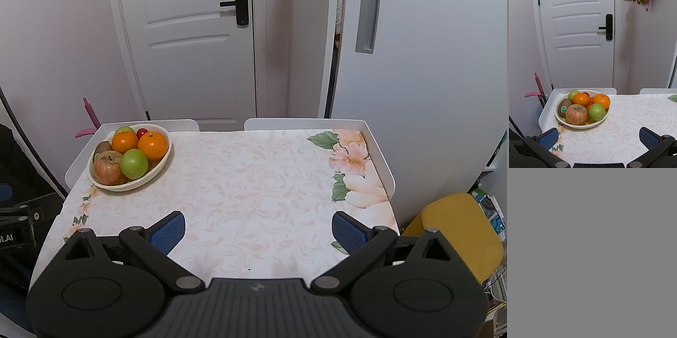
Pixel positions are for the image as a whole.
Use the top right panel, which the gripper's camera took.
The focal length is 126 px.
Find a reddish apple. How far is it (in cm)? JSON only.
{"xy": [576, 115], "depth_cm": 35.6}
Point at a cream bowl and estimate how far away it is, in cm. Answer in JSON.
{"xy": [573, 126], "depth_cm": 36.2}
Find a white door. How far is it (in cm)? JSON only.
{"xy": [580, 37], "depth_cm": 116.1}
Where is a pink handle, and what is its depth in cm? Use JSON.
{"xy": [539, 85], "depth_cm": 61.3}
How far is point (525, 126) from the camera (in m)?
0.971
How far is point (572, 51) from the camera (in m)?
1.252
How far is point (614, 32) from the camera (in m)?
1.125
